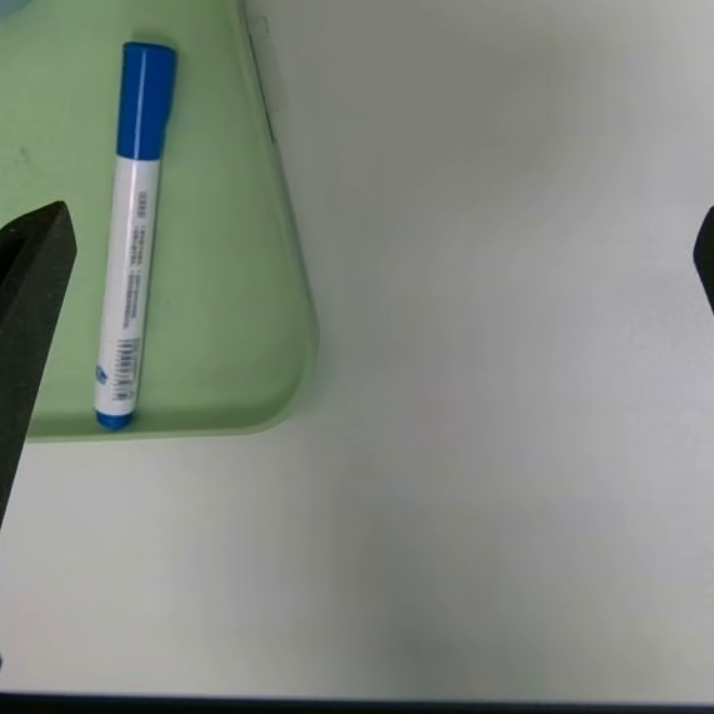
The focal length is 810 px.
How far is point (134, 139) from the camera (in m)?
0.28
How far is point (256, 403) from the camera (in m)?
0.30
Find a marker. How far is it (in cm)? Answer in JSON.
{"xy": [146, 59], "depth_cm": 26.7}
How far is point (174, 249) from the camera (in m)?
0.30
